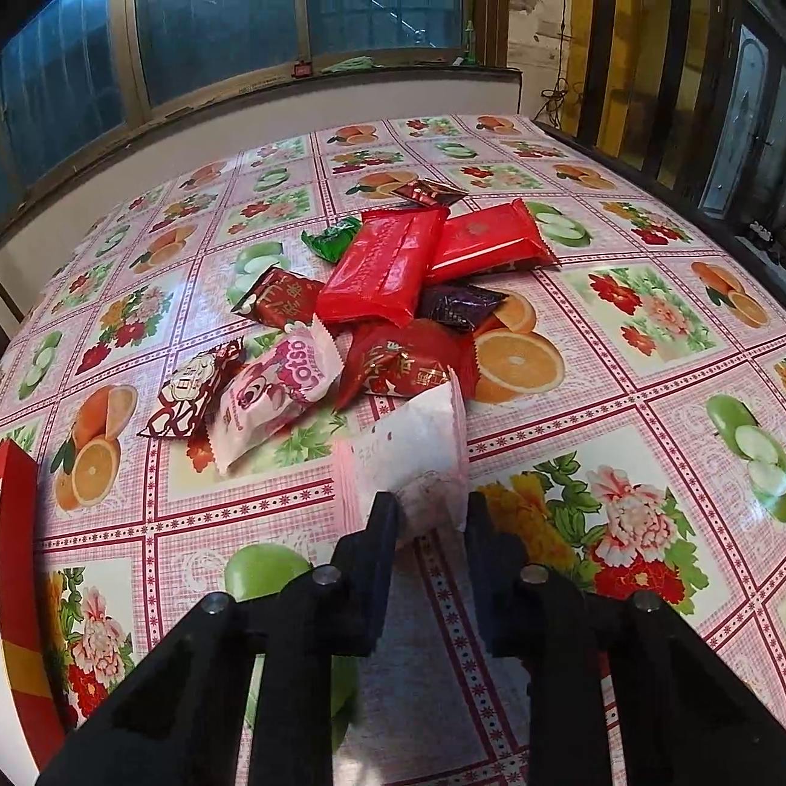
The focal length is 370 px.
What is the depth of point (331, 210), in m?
0.296
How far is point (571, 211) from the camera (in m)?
0.303
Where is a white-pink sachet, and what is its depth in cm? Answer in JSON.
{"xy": [409, 447], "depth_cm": 11.8}
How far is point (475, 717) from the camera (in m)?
0.090
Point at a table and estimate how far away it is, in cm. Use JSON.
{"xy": [645, 386], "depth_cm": 17.6}
